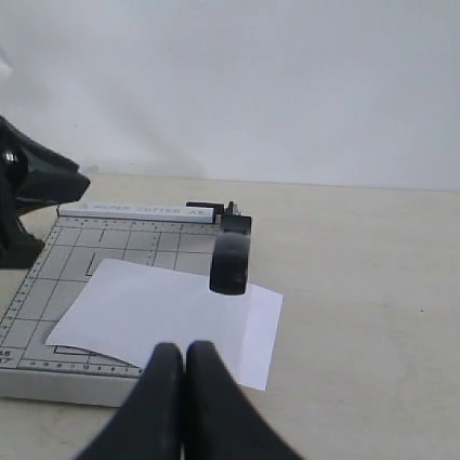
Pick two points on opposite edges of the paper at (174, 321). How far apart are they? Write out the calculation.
Real size ≈ 17.0 cm
Opposite edges: (74, 302), (274, 340)
Size in the image = √((274 - 74)² + (340 - 302)²) = 204 px
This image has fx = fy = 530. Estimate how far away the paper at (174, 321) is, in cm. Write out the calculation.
Depth = focal length · real size / size in the image = 530 · 17.0 / 204 = 44.2 cm
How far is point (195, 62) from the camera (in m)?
0.614
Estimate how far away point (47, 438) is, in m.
0.393
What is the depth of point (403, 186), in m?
0.672
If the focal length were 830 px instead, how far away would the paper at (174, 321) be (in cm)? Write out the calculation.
Depth = focal length · real size / size in the image = 830 · 17.0 / 204 = 69.2 cm
